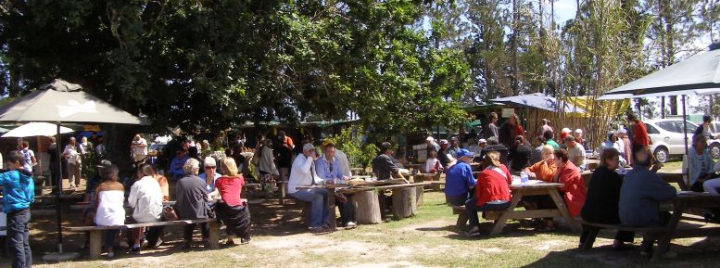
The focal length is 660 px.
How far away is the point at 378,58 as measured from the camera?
1097 centimetres

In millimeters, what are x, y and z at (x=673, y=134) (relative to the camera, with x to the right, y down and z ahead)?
(10145, 30, 21300)

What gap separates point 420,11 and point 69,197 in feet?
23.6

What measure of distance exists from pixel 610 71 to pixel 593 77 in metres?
0.47

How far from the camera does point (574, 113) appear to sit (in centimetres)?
1710

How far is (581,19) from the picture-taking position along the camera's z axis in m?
18.0

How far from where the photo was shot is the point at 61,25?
10.3 m

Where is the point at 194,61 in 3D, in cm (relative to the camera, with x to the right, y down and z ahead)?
(-241, -105, 952)

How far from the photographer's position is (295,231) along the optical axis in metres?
10.1

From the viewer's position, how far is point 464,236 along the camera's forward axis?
343 inches

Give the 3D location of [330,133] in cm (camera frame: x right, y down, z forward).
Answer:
(-154, -5, 3390)

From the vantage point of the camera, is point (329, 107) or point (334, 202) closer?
point (334, 202)

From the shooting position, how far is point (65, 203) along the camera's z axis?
12.5 meters

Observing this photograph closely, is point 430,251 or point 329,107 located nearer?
point 430,251

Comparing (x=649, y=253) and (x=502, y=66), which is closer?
(x=649, y=253)

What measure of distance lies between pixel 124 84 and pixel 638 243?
6.93 metres

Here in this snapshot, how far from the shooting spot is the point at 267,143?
14152mm

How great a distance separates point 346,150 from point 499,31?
28.7 meters

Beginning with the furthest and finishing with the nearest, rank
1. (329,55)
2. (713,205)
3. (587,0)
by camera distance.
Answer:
(587,0) > (329,55) > (713,205)

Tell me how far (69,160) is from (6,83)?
6836 millimetres

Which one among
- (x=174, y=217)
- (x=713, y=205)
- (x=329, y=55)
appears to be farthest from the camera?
(x=329, y=55)

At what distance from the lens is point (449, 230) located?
933 cm

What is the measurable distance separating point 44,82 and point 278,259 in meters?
6.73
